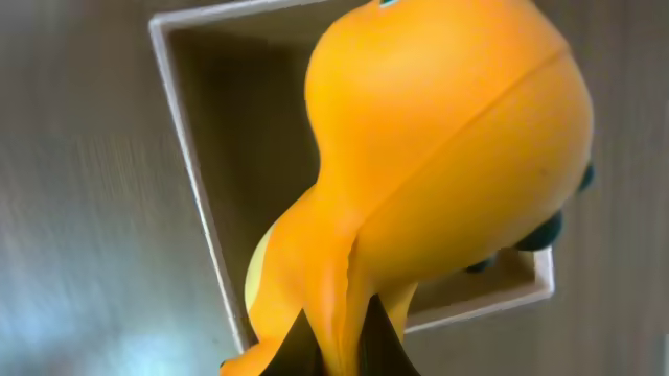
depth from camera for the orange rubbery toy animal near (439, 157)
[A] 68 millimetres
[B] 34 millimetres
A

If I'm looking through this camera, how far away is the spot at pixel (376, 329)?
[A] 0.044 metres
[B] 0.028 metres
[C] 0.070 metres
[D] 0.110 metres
C

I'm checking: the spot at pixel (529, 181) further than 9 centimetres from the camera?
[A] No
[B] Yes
A

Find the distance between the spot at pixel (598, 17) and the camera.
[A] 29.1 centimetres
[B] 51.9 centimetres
A

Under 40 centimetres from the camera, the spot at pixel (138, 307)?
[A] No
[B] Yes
B

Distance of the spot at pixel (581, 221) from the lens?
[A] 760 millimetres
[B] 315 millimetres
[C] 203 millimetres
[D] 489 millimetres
B

